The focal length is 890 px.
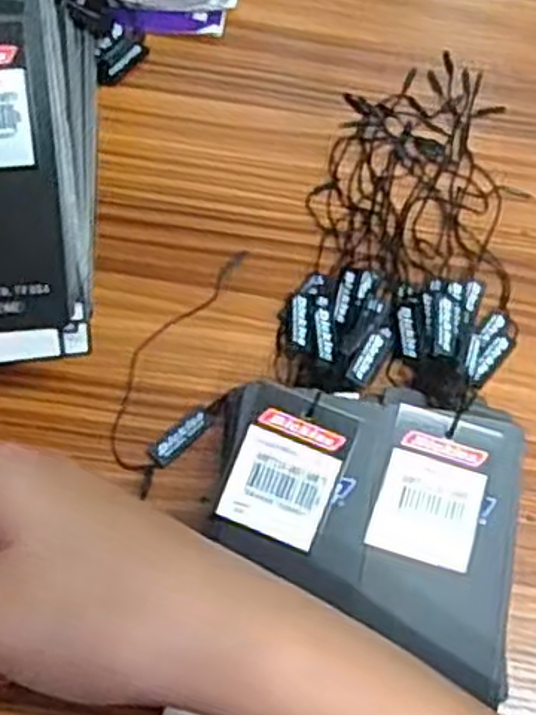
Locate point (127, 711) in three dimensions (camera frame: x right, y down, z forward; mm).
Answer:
(-49, 123, 323)

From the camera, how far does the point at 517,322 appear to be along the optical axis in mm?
377

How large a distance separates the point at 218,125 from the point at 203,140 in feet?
0.037

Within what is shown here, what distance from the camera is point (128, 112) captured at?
0.408 m

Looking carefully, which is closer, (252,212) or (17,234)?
(17,234)

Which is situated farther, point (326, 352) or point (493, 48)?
point (493, 48)

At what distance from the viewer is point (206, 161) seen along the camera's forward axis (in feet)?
1.323

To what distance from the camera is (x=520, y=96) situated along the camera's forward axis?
0.423 m

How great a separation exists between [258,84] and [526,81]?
0.131m

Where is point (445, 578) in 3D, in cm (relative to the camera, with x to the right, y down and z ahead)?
(6.2, 7.6, 31.3)

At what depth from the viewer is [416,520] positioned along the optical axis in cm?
31.3

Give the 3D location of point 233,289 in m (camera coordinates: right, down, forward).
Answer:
(-0.015, -0.030, 0.382)

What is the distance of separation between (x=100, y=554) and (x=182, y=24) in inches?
11.84

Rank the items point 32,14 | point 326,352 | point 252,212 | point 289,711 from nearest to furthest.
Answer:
point 289,711 → point 32,14 → point 326,352 → point 252,212

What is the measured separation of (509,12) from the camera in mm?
442

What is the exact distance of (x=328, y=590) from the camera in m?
0.309

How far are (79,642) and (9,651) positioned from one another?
0.053 ft

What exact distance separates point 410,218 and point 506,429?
11.9cm

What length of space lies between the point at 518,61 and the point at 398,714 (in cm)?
32.8

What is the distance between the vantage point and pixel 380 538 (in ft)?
1.022

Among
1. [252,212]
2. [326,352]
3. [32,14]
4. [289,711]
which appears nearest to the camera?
[289,711]

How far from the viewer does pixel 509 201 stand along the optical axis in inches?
15.79

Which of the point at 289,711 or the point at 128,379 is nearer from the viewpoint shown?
the point at 289,711
